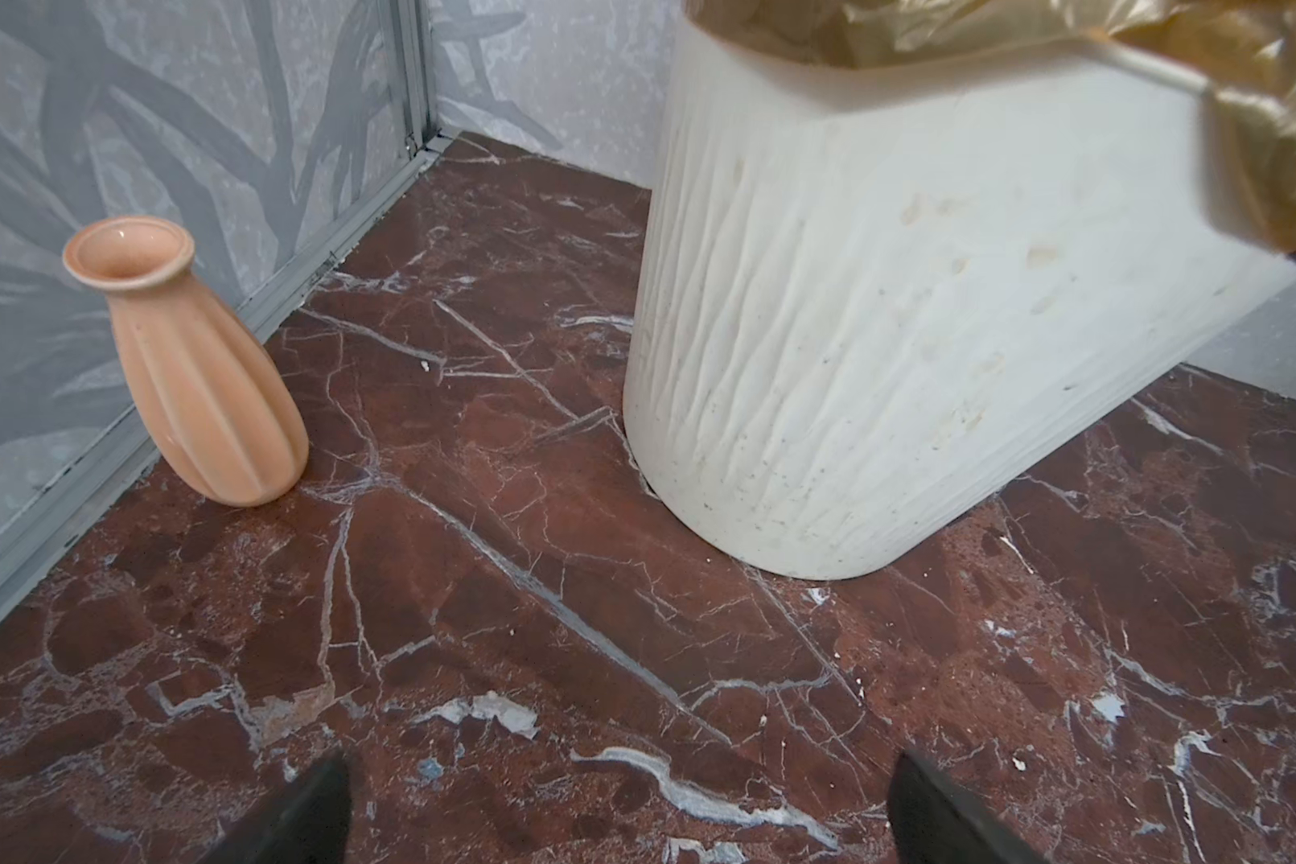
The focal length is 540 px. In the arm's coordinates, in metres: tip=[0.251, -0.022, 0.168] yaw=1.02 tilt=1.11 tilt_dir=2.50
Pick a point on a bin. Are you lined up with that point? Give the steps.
Bin: at (891, 335)
Spot straight below the gripper: (540, 862)
Gap right in the picture ≈ 0.093 m
Gap up in the picture ≈ 0.125 m
Picture right, in the arm's axes = (cos(yaw), sin(yaw)) = (cos(1.02), sin(1.02)) = (0.523, 0.852)
Picture up, in the arm's axes = (-sin(yaw), cos(yaw)) = (-0.852, 0.523)
Move = gap right × picture right + gap up × picture up = 0.093 × (0.523, 0.852) + 0.125 × (-0.852, 0.523) = (-0.058, 0.145) m
Target = tip + move = (0.251, -0.022) + (-0.058, 0.145) = (0.193, 0.123) m
Length of the move = √((-0.058)² + 0.145²) = 0.156 m
Lined up (within 0.02 m)? 0.156 ≥ 0.02, so no
